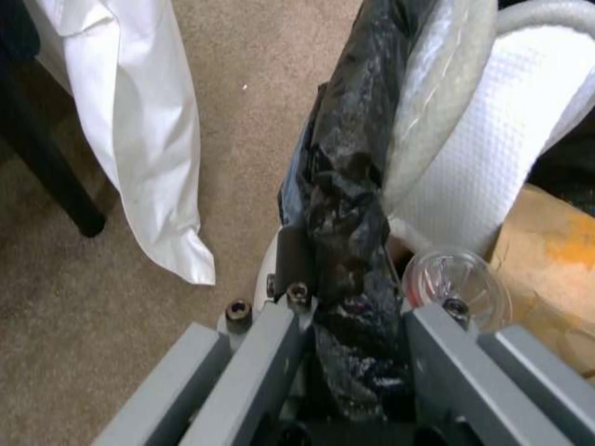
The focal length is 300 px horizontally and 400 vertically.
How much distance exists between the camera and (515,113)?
0.15m

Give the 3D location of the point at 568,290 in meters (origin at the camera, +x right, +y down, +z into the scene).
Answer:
(0.147, 0.028, 0.161)

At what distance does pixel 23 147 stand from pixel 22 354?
16.4cm

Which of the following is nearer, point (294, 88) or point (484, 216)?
point (484, 216)

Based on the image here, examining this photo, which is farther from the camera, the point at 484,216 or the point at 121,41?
the point at 121,41

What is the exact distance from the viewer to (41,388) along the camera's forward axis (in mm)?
291

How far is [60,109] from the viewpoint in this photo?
386 mm

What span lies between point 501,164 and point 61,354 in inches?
15.58

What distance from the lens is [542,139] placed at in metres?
0.15

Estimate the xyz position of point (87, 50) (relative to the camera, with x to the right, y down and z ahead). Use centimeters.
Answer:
(-13.7, -8.4, 19.8)

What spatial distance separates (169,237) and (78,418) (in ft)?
0.51

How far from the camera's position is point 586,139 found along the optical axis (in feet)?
0.61

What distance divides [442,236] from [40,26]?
0.27 metres

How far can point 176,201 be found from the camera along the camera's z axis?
305 millimetres

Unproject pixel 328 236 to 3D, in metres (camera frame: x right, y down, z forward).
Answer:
(0.010, 0.004, 0.098)

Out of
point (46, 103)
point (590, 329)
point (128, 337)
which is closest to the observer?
point (590, 329)

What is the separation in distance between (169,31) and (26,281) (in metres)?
0.26

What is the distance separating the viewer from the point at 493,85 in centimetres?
15.3

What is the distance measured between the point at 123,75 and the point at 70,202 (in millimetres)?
147

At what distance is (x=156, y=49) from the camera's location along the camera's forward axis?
0.741 ft

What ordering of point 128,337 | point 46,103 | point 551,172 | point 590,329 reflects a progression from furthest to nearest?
point 46,103, point 128,337, point 551,172, point 590,329

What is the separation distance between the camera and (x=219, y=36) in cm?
48.3
